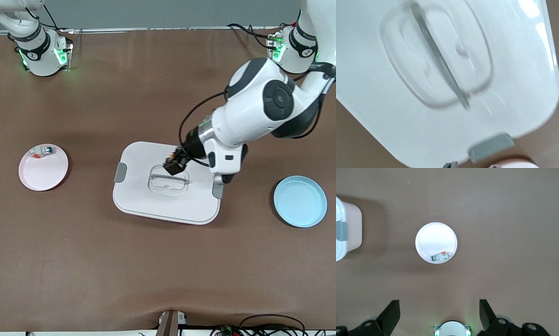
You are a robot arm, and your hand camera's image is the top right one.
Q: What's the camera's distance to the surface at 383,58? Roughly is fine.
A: about 11 inches
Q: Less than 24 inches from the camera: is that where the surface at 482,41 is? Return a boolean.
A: true
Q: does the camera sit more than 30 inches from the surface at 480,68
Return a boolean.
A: false
